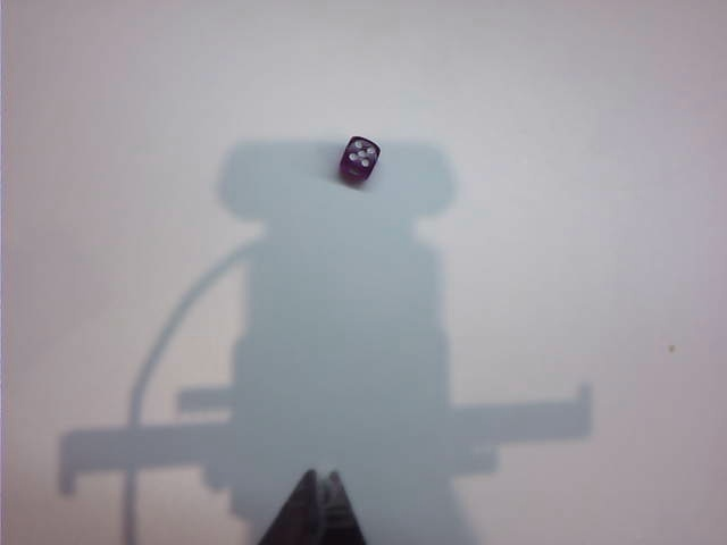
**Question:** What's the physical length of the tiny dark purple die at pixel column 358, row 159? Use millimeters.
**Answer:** 19 mm

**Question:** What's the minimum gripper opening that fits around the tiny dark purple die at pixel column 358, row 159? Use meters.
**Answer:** 0.012 m

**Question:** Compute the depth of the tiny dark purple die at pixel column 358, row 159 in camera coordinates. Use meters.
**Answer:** 0.189 m

